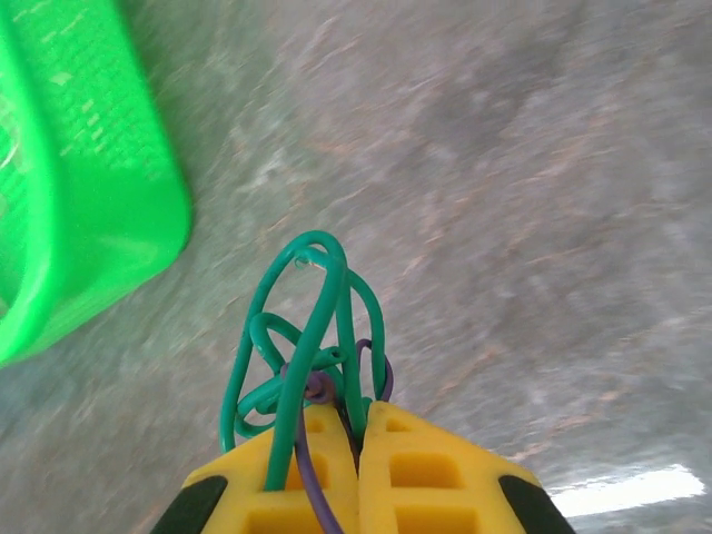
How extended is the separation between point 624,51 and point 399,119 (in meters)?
0.085

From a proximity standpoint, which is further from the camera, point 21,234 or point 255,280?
point 21,234

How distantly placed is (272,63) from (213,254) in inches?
4.16

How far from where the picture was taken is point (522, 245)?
16.9 centimetres

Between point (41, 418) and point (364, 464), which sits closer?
point (364, 464)

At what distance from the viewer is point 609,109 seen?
154mm

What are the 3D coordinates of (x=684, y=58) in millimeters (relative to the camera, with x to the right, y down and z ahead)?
(108, -68, 143)

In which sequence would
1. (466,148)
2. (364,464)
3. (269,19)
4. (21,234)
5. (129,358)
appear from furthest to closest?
(21,234) → (129,358) → (269,19) → (466,148) → (364,464)

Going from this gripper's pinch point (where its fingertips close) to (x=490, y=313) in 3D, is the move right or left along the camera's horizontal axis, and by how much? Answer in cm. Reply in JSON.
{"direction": "right", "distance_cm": 5.2}

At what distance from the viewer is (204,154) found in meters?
0.242

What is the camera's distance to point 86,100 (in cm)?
19.3

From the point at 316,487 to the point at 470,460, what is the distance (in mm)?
24

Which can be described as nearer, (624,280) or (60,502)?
(624,280)

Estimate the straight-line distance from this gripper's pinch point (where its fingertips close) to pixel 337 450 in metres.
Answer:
0.023

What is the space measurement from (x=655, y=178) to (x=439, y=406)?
0.393ft

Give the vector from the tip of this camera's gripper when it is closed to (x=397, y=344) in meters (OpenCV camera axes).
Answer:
(0.016, 0.001, 0.102)

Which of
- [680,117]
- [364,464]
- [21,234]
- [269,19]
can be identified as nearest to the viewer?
[364,464]

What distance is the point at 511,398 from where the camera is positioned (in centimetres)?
17.4

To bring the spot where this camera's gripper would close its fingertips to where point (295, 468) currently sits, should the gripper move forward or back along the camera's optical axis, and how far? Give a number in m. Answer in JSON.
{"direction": "back", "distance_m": 0.023}

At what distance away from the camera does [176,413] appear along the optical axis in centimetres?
26.3

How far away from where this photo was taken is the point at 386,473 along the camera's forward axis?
6.5 centimetres

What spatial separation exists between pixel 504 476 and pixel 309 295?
0.523ft

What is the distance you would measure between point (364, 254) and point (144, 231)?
10.6 centimetres

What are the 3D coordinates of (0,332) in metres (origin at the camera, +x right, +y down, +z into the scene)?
(-0.135, 0.026, 0.162)

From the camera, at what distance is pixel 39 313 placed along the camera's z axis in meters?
0.157

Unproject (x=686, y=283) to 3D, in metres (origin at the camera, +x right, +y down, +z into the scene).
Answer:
(0.111, 0.007, 0.146)

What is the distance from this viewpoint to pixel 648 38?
14.8 cm
